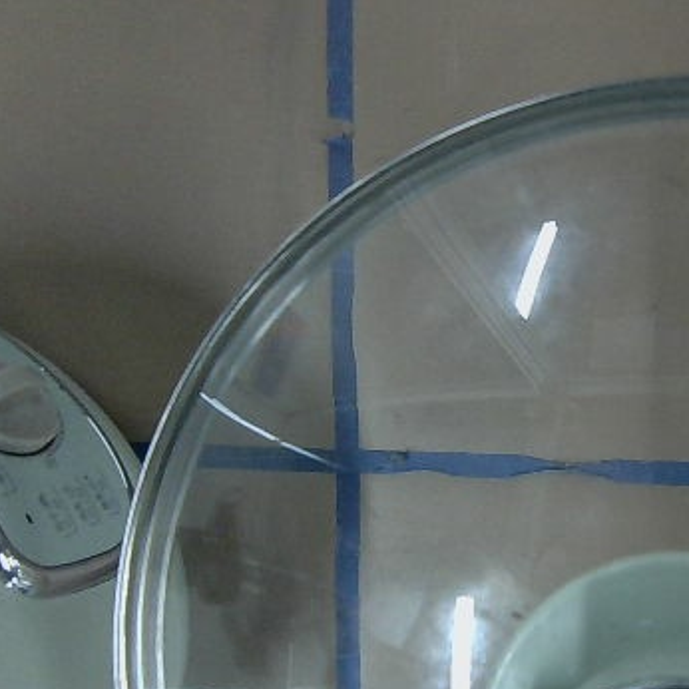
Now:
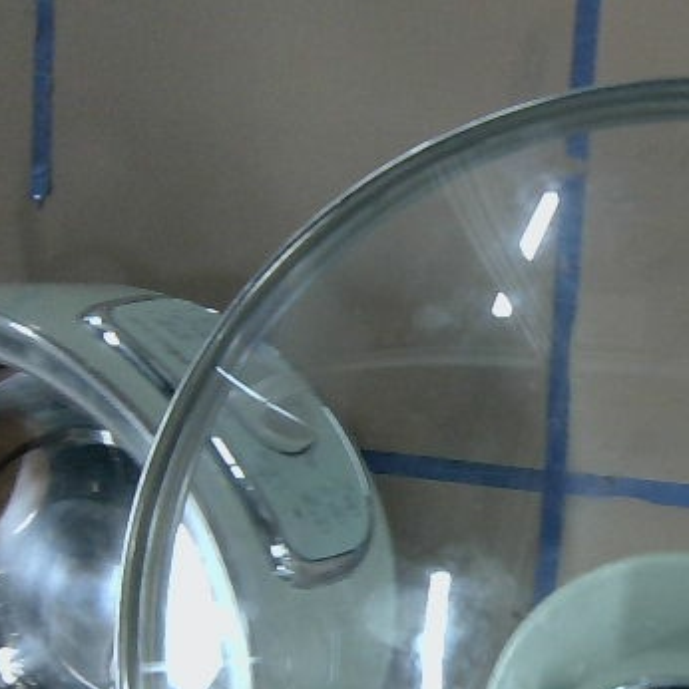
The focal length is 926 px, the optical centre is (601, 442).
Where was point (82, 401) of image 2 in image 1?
out of view
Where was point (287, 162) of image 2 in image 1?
[27, 137]
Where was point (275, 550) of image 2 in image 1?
[6, 562]
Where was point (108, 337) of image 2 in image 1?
out of view
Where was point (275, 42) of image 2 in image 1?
[1, 7]
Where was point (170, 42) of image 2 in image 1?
out of view
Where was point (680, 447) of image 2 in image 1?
[473, 416]
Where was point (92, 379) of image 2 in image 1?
out of view
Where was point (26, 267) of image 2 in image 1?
out of view
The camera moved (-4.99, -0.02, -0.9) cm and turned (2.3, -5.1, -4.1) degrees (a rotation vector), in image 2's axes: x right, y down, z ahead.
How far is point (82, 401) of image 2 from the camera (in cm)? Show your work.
Match in image 1: out of view, so can't triangulate
Depth by eye ≈ 27.9 cm
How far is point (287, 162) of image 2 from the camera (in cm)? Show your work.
Match in image 1: (27, 137)
Lens distortion: small
Without the rotation = (27, 137) rotated by (-2.3, 5.1, 4.1) degrees = (162, 156)
Disparity in x = 162 − 287 = -125 px
Pixels from centre = 162 − 601 = -439 px
Depth = (focal length × move right − pixels from centre × move ahead) / disparity = (926 × (-4.99) − (-439) × (-0.9)) / (-125) = (-4620.74 − 395.1) / (-125) = -5015.84 / (-125) = 40.1 cm
